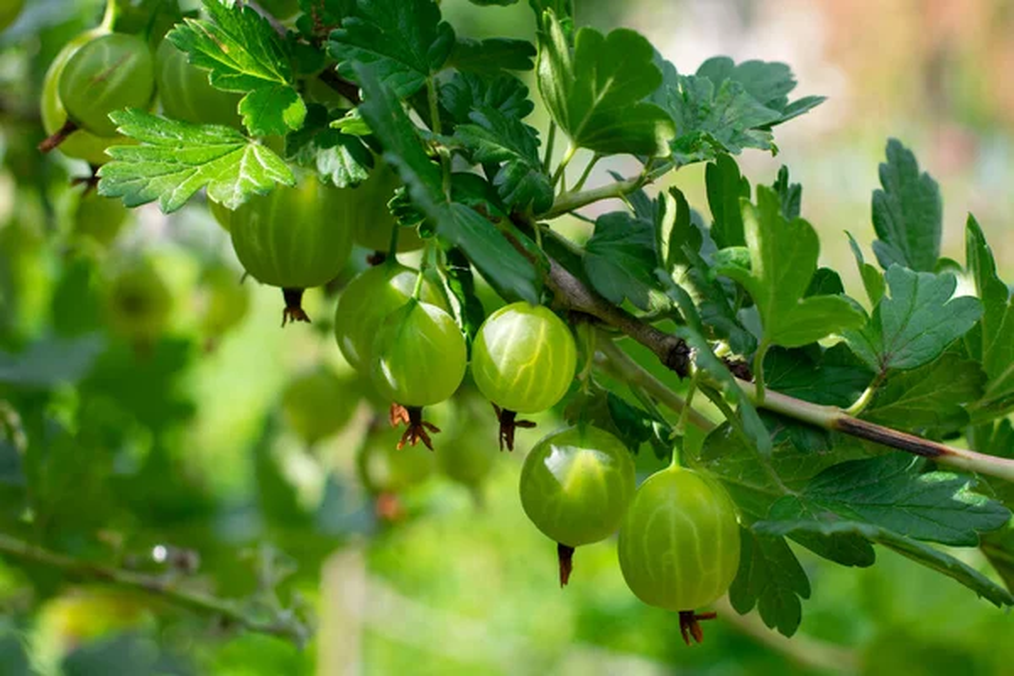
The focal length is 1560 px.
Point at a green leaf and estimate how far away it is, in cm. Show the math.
Location: (896, 501)
Opposite edges: (779, 499), (1009, 512)
Size in the image = √((1009 - 779)² + (512 - 499)²) = 230 px
Physical size ≈ 3.5 cm
Depth = focal length × physical size / size in the image = 1560 × 3.5 / 230 = 23.7 cm
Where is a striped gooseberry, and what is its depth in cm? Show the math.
Location: (680, 545)
Opposite edges: (676, 465), (683, 639)
Size in the image = √((683 - 676)² + (639 - 465)²) = 174 px
Physical size ≈ 2.6 cm
Depth = focal length × physical size / size in the image = 1560 × 2.6 / 174 = 23.3 cm
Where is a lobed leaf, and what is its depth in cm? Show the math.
Location: (186, 164)
Opposite edges: (105, 164), (291, 171)
Size in the image = √((291 - 105)² + (171 - 164)²) = 186 px
Physical size ≈ 2.9 cm
Depth = focal length × physical size / size in the image = 1560 × 2.9 / 186 = 24.3 cm
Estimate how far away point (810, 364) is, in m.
0.254
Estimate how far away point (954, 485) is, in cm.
23.5
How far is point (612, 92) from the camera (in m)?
0.233
